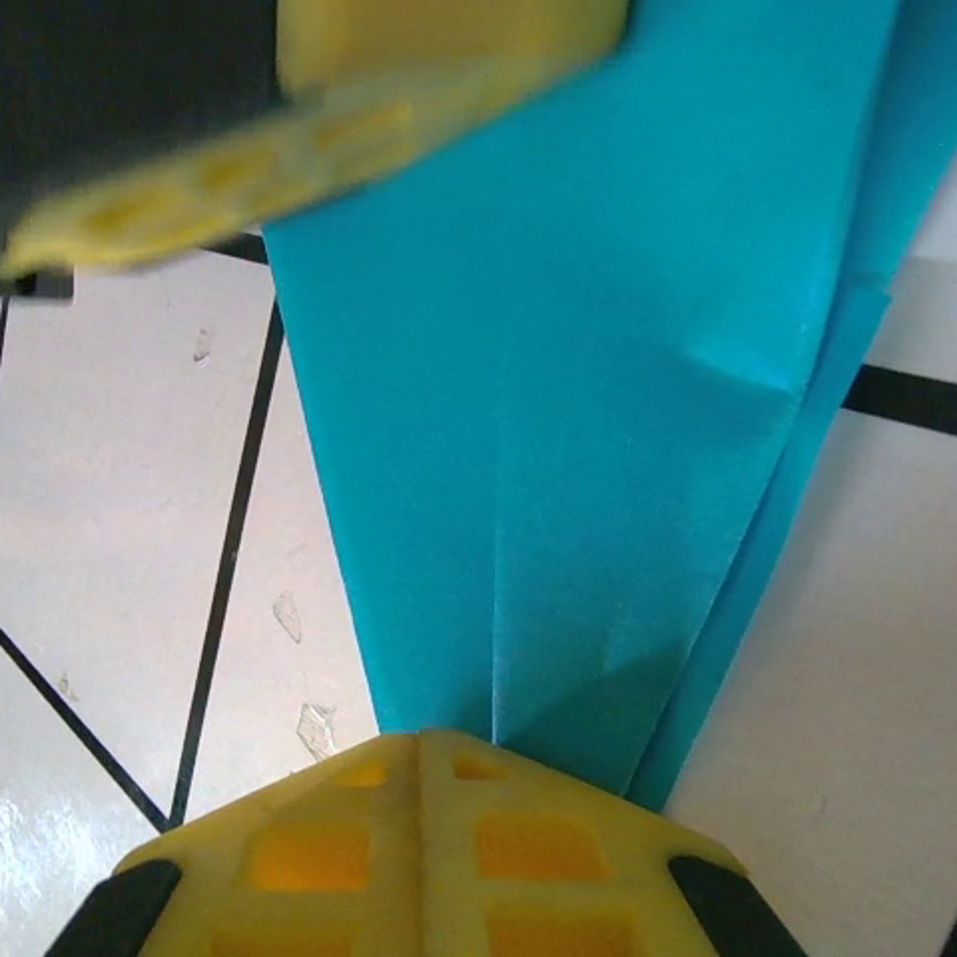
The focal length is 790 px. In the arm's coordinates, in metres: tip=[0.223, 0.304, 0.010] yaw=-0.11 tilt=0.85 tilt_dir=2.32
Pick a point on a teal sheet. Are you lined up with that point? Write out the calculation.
Teal sheet: pixel (583, 337)
Going straight down, the gripper lands at: (446, 767)
Offset right in the image ≈ 0.024 m
Offset up in the image ≈ 0.049 m
Image right, in the arm's axes = (cos(yaw), sin(yaw)) = (cos(-0.11), sin(-0.11)) = (0.994, -0.110)
Image up, in the arm's axes = (-sin(yaw), cos(yaw)) = (0.110, 0.994)
Move = offset right · image right + offset up · image up = 0.024 · (0.994, -0.110) + 0.049 · (0.110, 0.994) = (0.029, 0.046) m
Target = tip + move = (0.223, 0.304) + (0.029, 0.046) = (0.252, 0.350) m
Distance to move = √(0.029² + 0.046²) = 0.054 m
Lined up (within 0.02 m)? 0.054 ≥ 0.02, so no
